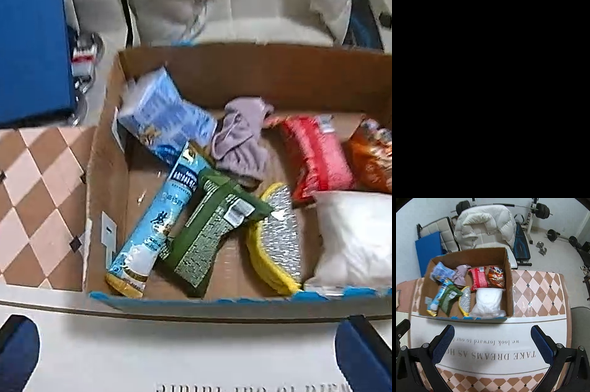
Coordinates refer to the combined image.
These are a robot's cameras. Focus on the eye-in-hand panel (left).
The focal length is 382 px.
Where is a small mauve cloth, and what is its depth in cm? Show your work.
Pixel: (240, 144)
Edges: (211, 141), (263, 144)
Size in the image = √((263 - 211)² + (144 - 141)²) = 52 px
True size ≈ 6.1 cm
Depth = focal length × true size / size in the image = 382 × 6.1 / 52 = 44.8 cm
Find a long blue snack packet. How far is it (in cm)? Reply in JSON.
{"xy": [161, 222], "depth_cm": 39.6}
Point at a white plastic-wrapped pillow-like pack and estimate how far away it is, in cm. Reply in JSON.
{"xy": [364, 237], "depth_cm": 35.8}
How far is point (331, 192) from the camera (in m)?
0.395
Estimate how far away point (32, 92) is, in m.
0.871
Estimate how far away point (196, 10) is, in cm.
92.7
